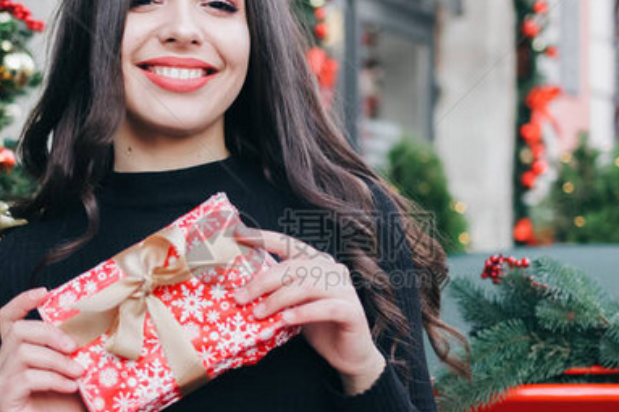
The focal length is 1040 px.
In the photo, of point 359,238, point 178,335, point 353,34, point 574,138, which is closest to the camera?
point 178,335

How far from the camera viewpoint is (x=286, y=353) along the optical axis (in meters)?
1.26

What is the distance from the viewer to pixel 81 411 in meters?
1.16

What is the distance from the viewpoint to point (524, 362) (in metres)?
1.76

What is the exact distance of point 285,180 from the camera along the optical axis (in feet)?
4.59

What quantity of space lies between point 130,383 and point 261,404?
0.19 m

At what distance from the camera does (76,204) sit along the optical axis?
1.40 meters

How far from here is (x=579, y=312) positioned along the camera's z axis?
1.80m

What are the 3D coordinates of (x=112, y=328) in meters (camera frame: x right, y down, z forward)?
(-0.22, 0.14, 1.13)

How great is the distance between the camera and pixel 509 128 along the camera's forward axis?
7.28 metres

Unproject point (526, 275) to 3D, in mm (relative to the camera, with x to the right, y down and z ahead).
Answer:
(391, 126, 1866)

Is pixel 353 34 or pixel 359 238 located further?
pixel 353 34

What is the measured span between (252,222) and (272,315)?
240 mm

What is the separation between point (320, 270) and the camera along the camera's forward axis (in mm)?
1133

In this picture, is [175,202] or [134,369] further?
[175,202]

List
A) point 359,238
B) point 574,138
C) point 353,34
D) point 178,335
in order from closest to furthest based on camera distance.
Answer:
point 178,335
point 359,238
point 353,34
point 574,138

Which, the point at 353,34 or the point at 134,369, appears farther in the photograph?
the point at 353,34

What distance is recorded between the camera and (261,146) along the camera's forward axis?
1438mm

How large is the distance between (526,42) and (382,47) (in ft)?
3.50

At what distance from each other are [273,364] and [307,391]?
0.18 ft

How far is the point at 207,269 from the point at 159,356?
11 cm

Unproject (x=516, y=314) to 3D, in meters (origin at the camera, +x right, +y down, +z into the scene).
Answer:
(0.37, 0.20, 1.86)

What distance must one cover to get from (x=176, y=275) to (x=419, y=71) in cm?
637
